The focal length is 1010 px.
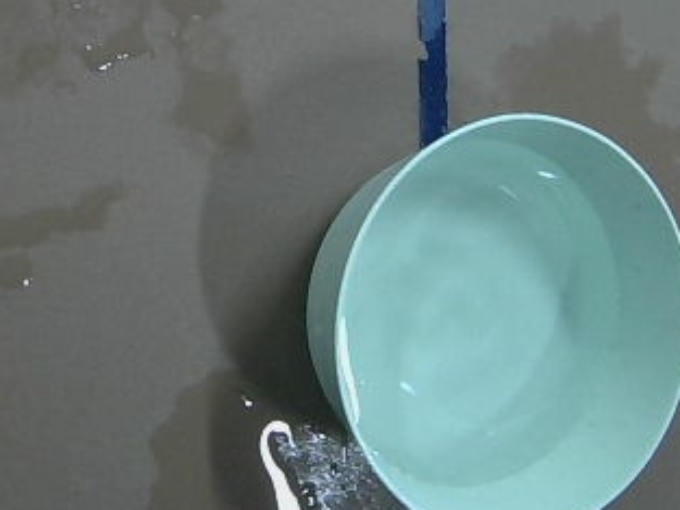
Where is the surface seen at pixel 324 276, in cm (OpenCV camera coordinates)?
(-0.4, 0.6, 28.4)

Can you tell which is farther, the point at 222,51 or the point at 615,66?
the point at 615,66

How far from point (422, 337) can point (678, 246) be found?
81mm

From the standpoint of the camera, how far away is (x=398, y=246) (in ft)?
1.018

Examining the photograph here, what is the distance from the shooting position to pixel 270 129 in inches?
11.70

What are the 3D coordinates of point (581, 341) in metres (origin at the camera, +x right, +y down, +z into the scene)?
(0.077, 0.027, 0.336)

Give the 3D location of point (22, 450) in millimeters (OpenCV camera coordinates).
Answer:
(-86, 53, 275)

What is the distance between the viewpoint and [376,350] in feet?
1.020

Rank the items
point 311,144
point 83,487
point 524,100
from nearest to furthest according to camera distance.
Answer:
point 83,487 < point 311,144 < point 524,100

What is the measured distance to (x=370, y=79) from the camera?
0.310m

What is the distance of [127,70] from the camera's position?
0.276m

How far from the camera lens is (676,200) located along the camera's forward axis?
14.45 inches

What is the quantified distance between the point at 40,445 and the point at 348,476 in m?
0.096

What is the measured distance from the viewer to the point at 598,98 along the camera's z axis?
0.348 metres

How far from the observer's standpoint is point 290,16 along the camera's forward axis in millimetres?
296

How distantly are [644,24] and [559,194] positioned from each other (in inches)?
3.09

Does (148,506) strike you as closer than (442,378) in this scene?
Yes

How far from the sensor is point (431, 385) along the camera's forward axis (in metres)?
0.320

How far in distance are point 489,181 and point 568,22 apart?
0.222 feet

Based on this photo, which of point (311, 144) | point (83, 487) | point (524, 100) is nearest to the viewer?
point (83, 487)

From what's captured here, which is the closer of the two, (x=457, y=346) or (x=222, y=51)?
(x=222, y=51)

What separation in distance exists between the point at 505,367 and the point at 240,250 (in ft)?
0.313

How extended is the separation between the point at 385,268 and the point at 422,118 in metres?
0.050
